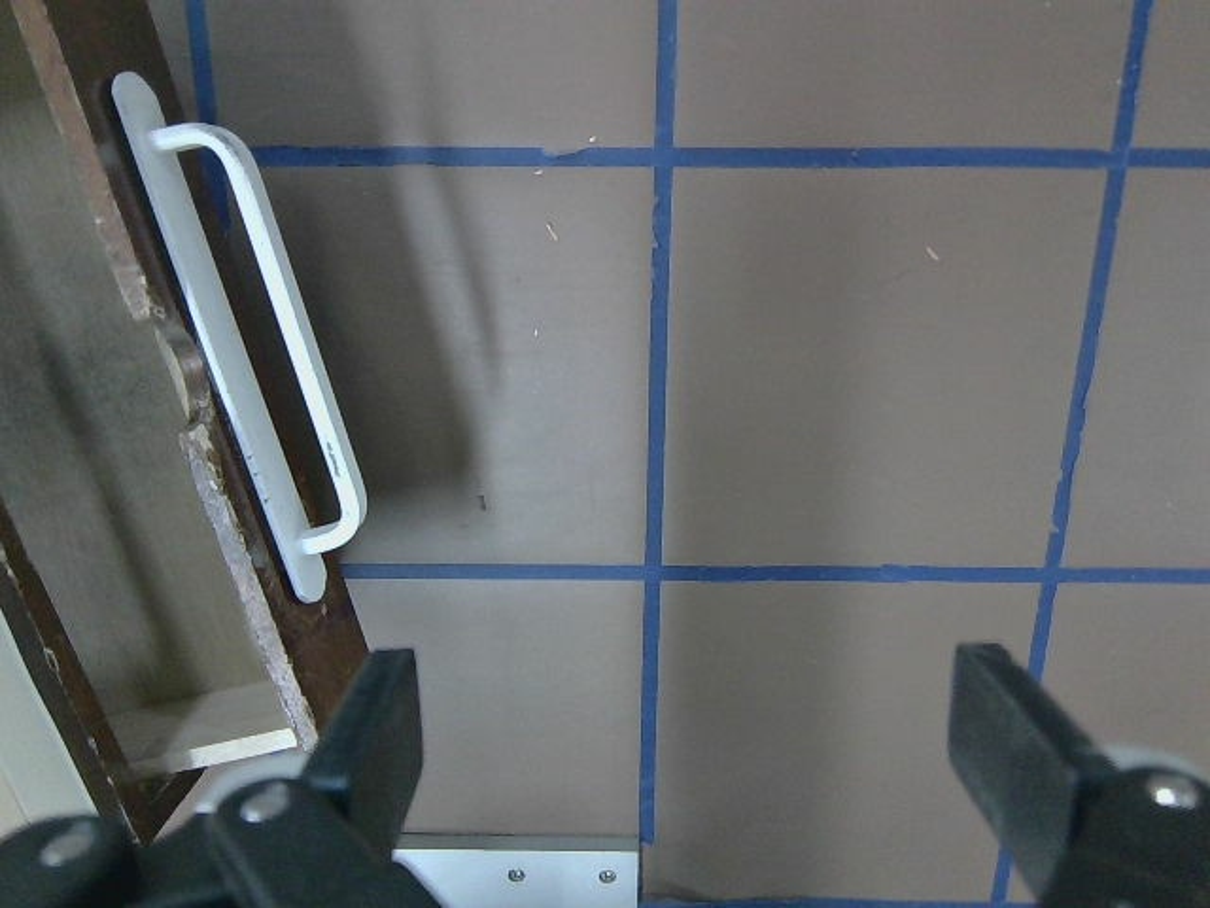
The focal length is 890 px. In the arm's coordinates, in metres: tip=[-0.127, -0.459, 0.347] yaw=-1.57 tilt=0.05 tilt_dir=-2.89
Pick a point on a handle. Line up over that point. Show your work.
Handle: pixel (157, 142)
Going straight down, the gripper lands at: (646, 363)
Gap right in the image ≈ -0.175 m
Gap up in the image ≈ 0.108 m
Image right, in the arm's axes = (cos(yaw), sin(yaw)) = (cos(-1.57), sin(-1.57)) = (0.001, -1.000)
Image up, in the arm's axes = (-sin(yaw), cos(yaw)) = (1.000, 0.001)
Move = gap right × image right + gap up × image up = -0.175 × (0.001, -1.000) + 0.108 × (1.000, 0.001) = (0.108, 0.175) m
Target = tip + move = (-0.127, -0.459) + (0.108, 0.175) = (-0.019, -0.284) m
Length of the move = √(0.108² + 0.175²) = 0.206 m
Lined up already (within 0.02 m)? 0.206 ≥ 0.02, so no
